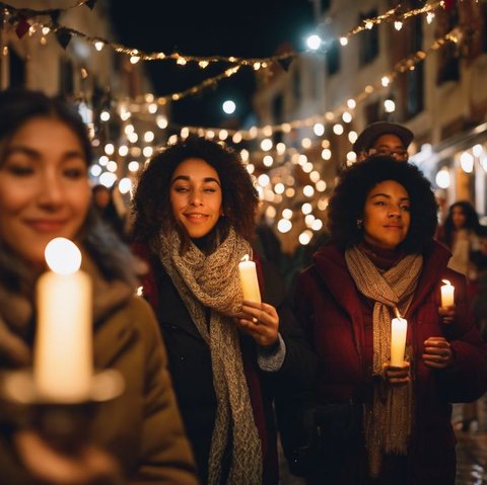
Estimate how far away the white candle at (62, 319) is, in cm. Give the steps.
Edge pixels: (63, 237), (62, 401)
Actual size ≈ 24.6 cm
Size in the image = √((63 − 62)² + (401 − 237)²) = 164 px
Focal length ≈ 830 px
Distance from the camera = focal length × actual size ÷ size in the image = 830 × 24.6 ÷ 164 = 124.5 cm
